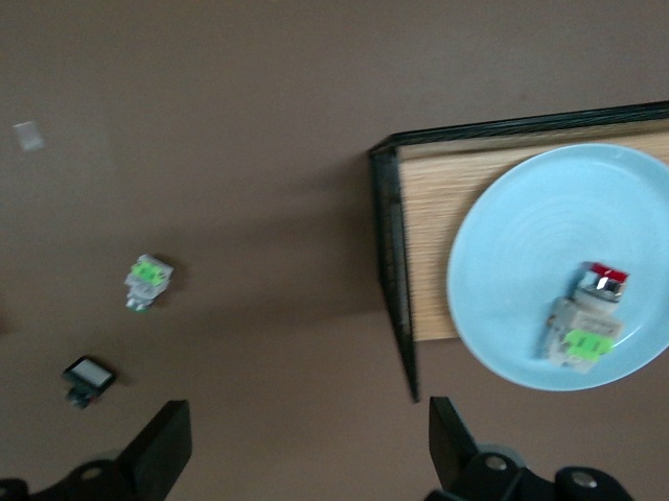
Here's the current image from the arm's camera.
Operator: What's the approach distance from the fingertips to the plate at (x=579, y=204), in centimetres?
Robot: Roughly 13.5 centimetres
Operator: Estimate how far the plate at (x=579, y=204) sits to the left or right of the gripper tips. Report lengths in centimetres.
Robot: Right by 18.5 centimetres
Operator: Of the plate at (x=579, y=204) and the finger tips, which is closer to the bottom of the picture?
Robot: The finger tips
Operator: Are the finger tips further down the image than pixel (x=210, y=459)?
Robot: No
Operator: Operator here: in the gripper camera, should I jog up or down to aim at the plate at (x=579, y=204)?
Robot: Up
